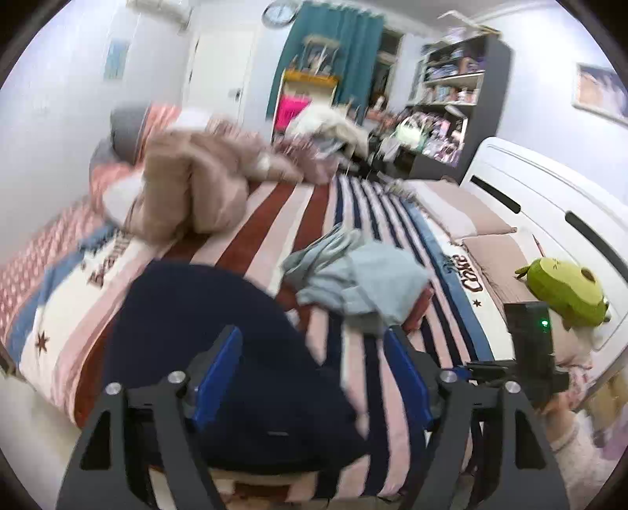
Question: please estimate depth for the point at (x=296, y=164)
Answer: 101 cm.

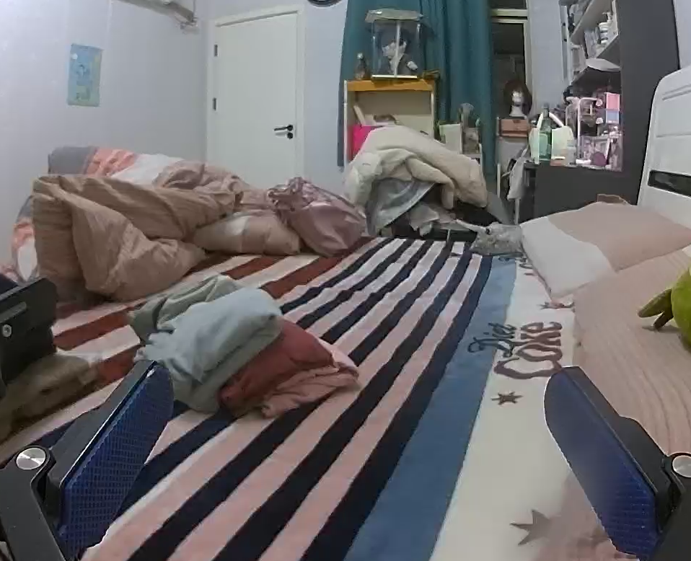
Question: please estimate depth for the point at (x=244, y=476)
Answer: 42 cm.

